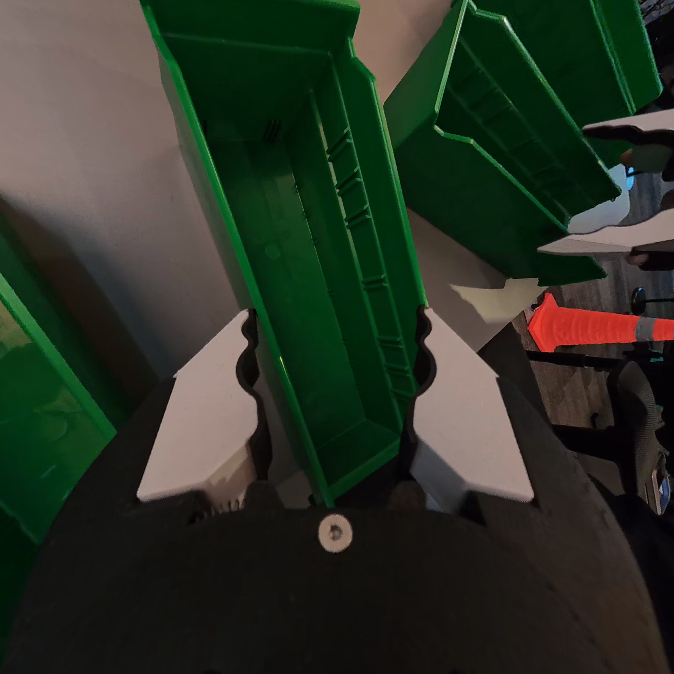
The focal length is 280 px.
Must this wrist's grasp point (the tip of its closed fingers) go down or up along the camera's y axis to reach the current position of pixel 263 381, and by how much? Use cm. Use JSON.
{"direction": "down", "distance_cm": 5.2}

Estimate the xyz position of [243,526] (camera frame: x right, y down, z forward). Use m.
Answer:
(-0.017, 0.033, 0.050)

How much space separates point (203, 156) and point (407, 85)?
0.20 metres

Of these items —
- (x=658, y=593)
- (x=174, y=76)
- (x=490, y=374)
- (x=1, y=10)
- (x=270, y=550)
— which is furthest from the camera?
(x=658, y=593)

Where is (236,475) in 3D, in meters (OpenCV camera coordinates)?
(-0.024, 0.033, 0.067)

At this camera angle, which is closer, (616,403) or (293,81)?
(293,81)

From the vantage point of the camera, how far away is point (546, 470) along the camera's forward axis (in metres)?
0.06

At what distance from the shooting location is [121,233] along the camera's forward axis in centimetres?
18.6

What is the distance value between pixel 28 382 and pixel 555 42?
1.800 ft

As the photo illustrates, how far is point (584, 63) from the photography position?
30.0 cm

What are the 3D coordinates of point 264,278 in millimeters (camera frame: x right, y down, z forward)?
(-58, -46, 225)

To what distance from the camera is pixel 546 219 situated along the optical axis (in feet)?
0.83

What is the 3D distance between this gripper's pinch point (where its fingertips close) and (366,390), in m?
0.13

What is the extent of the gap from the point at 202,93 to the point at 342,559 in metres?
0.22

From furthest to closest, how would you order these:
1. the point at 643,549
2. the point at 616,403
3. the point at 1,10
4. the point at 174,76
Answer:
the point at 616,403
the point at 643,549
the point at 1,10
the point at 174,76

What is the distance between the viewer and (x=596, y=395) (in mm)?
2163

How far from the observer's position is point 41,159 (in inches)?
6.54

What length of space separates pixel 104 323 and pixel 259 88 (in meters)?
0.17

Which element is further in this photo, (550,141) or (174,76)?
(550,141)

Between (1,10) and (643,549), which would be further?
(643,549)

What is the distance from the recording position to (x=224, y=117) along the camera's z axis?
182mm

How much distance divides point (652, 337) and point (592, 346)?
34.81 inches

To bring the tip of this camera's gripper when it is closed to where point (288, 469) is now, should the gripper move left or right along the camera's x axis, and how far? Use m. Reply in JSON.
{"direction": "left", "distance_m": 0.043}

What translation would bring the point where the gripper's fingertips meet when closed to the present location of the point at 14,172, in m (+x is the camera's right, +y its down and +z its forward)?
(-0.184, -0.078, 0.009)

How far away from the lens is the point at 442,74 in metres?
0.18

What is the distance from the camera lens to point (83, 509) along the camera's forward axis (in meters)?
0.06

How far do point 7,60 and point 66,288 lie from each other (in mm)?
126
